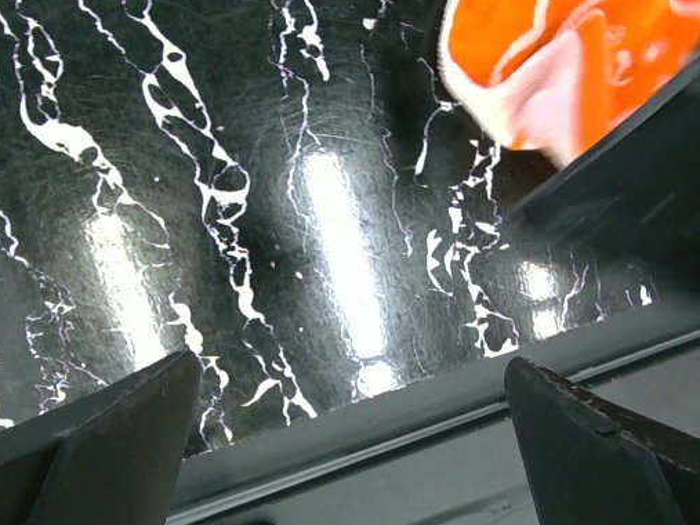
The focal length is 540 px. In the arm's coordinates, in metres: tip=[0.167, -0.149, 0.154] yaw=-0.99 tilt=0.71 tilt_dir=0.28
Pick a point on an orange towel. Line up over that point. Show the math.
Orange towel: pixel (555, 49)
Where the gripper would land: (287, 284)
Gap right in the picture ≈ 0.146 m
Gap up in the picture ≈ 0.127 m
Picture right, in the arm's axes = (cos(yaw), sin(yaw)) = (cos(-0.99), sin(-0.99)) = (0.549, -0.836)
Picture up, in the arm's axes = (-sin(yaw), cos(yaw)) = (0.836, 0.549)
Move = gap right × picture right + gap up × picture up = 0.146 × (0.549, -0.836) + 0.127 × (0.836, 0.549) = (0.186, -0.052) m
Goal = tip + move = (0.167, -0.149) + (0.186, -0.052) = (0.353, -0.201) m
Distance to move = √(0.186² + (-0.052)²) = 0.193 m
Lined up before moving (within 0.02 m)? 0.193 ≥ 0.02, so no
